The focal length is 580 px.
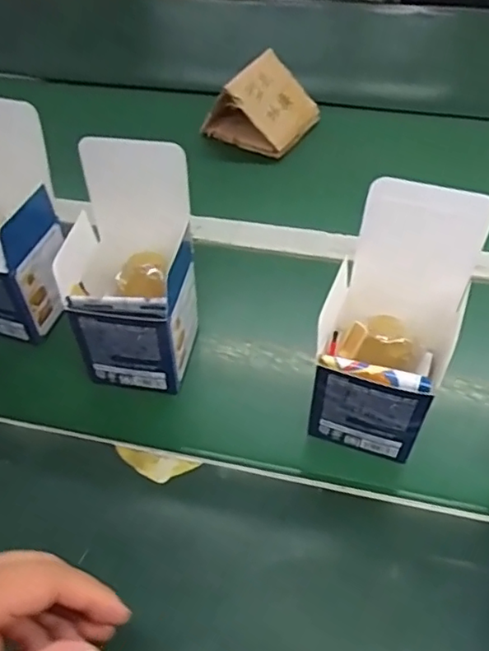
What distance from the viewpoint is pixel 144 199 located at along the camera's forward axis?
449 mm

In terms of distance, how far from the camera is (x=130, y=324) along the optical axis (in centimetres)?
44.6

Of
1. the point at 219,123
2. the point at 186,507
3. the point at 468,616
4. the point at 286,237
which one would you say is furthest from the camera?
the point at 219,123

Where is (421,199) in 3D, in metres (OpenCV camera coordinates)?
(0.114, -0.081, 0.397)

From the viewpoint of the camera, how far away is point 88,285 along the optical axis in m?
0.481

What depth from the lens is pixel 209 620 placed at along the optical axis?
38.7 cm

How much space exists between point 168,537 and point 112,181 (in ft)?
0.885

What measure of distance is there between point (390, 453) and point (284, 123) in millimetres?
457

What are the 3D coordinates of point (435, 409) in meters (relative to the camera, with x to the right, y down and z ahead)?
(0.156, 0.070, 0.482)

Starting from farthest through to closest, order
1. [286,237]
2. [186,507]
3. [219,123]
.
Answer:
[219,123] > [286,237] > [186,507]

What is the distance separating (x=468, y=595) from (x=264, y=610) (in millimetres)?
140

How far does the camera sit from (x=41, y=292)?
526 millimetres

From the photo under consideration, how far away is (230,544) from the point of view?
16.51 inches

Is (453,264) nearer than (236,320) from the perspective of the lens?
Yes

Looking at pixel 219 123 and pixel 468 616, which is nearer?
pixel 468 616

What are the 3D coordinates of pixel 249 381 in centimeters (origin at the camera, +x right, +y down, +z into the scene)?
(0.4, 5.0, 51.4)

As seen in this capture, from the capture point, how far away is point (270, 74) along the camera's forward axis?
0.744 metres

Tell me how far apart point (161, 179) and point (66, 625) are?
306 mm

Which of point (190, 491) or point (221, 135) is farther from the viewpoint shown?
point (221, 135)

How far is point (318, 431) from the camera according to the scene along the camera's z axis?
465 millimetres

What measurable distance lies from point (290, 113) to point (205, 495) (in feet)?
1.666

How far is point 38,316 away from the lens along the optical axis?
532mm

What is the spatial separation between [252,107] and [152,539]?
1.714 ft
